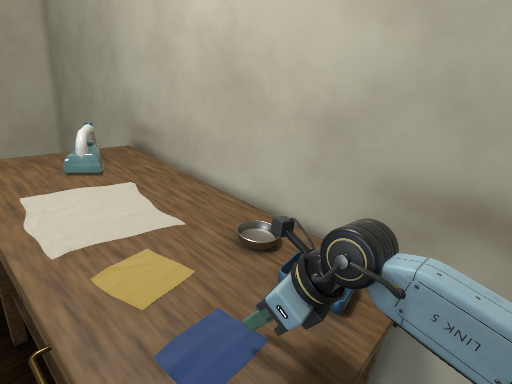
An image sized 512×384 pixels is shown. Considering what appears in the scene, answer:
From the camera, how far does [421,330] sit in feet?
0.94

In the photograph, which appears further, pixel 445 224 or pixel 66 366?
pixel 445 224

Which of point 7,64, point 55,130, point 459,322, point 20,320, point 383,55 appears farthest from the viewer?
point 55,130

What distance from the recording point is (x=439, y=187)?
2.035 feet

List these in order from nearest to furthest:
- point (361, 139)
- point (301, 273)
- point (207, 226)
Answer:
point (301, 273) → point (361, 139) → point (207, 226)

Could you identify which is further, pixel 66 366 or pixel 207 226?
pixel 207 226

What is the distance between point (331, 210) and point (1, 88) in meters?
2.03

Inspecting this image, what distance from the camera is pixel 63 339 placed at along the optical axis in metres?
0.46

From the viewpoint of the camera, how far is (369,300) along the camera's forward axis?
2.021 feet

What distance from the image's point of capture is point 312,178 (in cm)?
81.8

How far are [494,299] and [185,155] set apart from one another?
1056 mm

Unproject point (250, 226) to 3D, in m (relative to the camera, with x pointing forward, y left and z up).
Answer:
(0.815, 0.015, -0.093)

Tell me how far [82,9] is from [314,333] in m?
1.76

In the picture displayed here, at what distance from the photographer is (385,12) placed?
61.7 centimetres

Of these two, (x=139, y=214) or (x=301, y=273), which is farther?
(x=139, y=214)

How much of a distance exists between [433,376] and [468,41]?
0.72 metres

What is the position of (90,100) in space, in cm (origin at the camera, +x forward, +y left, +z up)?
(164.9, 89.9, 49.7)

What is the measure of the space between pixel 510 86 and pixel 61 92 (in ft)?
7.25

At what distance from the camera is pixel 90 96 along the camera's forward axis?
1.64 m

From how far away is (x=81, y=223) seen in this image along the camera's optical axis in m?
0.76

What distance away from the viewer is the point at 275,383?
0.43 m

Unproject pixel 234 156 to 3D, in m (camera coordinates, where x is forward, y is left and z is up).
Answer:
(0.999, 0.071, 0.117)

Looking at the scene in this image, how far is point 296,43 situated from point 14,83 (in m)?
1.86
